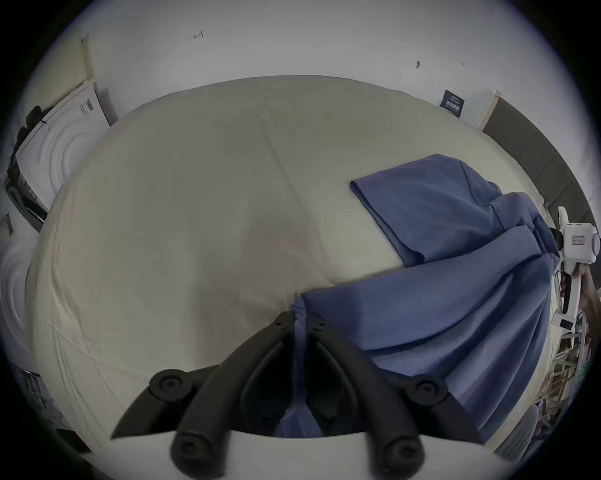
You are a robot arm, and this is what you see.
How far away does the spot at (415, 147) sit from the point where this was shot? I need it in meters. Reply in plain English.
The range from the camera to the spot at (415, 147) is 0.223 m.
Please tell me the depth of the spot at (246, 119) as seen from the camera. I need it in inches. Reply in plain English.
The spot at (246, 119) lies at roughly 9.2 in from the camera.
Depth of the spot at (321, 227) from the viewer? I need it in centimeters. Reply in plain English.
The z-distance from the camera to the spot at (321, 227) is 13.7 cm.
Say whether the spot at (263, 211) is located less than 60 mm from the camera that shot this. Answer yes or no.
No.
